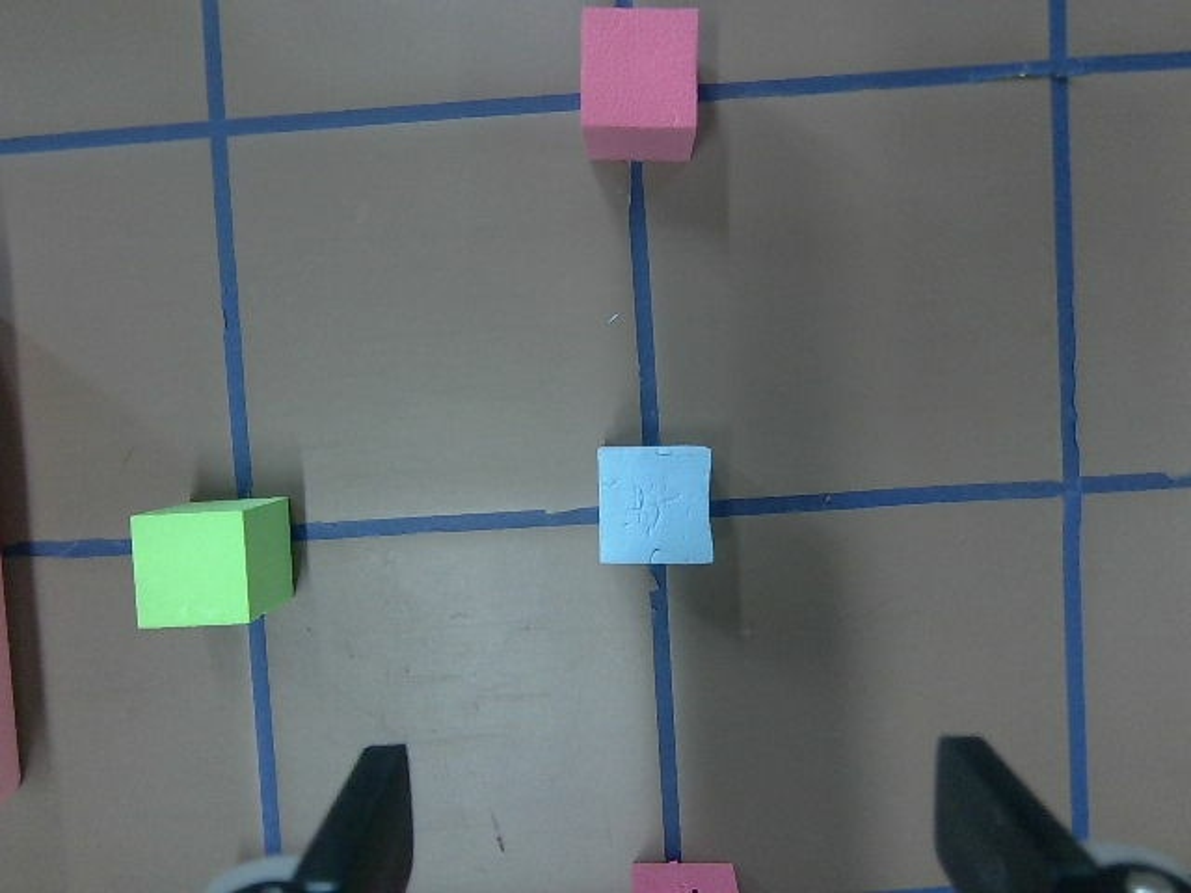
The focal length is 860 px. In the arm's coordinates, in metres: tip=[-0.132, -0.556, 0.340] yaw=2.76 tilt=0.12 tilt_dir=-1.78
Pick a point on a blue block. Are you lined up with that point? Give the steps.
Blue block: at (655, 488)
Where the gripper would land: (640, 560)
Gap right in the image ≈ 0.008 m
Gap up in the image ≈ 0.038 m
Image right, in the arm's axes = (cos(yaw), sin(yaw)) = (cos(2.76), sin(2.76)) = (-0.928, 0.372)
Image up, in the arm's axes = (-sin(yaw), cos(yaw)) = (-0.372, -0.928)
Move = gap right * image right + gap up * image up = 0.008 * (-0.928, 0.372) + 0.038 * (-0.372, -0.928) = (-0.022, -0.032) m
New position = tip + move = (-0.132, -0.556) + (-0.022, -0.032) = (-0.154, -0.588) m
Distance to move = sqrt((-0.022)^2 + (-0.032)^2) = 0.039 m
Lined up (within 0.02 m)? 0.039 >= 0.02, so no
